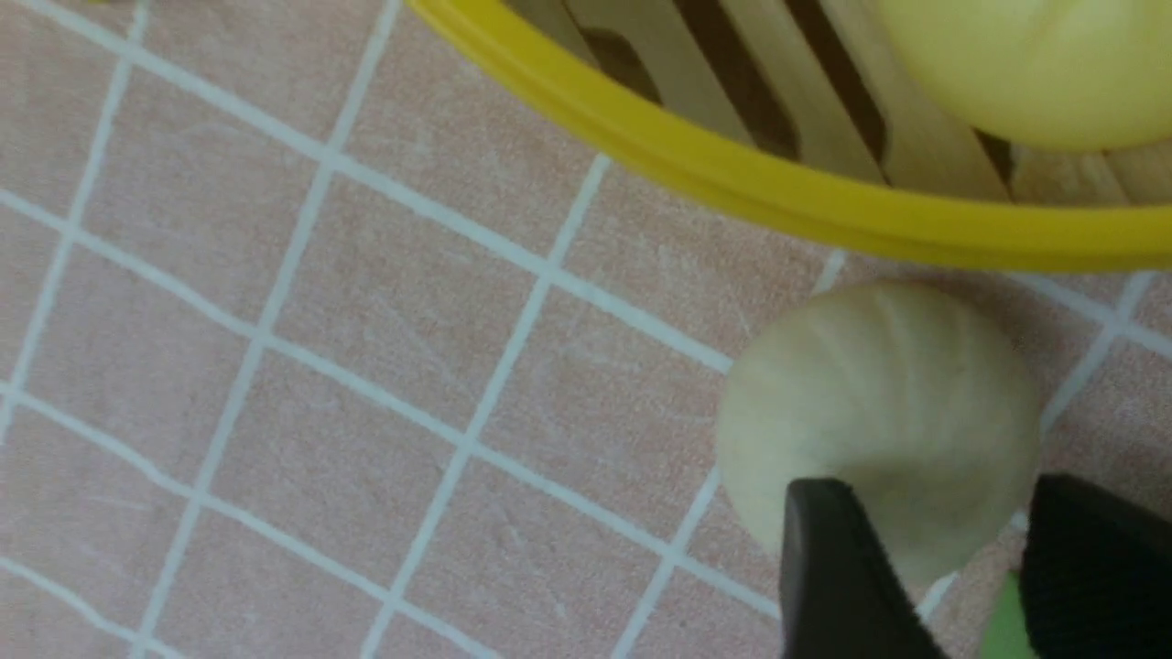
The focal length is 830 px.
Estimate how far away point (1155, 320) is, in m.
0.142
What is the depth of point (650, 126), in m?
0.097
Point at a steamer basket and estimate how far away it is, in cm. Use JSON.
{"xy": [732, 187], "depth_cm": 9.7}
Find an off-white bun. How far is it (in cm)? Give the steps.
Pixel: (878, 403)
Opposite edges: (724, 390), (1038, 469)
Span in the image = √((1038 − 724)² + (469 − 390)²) = 324 px
Physical span ≈ 5.0 cm
Depth = focal length × physical span / span in the image = 830 × 5.0 / 324 = 12.8 cm
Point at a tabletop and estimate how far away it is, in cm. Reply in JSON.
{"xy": [365, 385], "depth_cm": 16.7}
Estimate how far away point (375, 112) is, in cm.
15.8
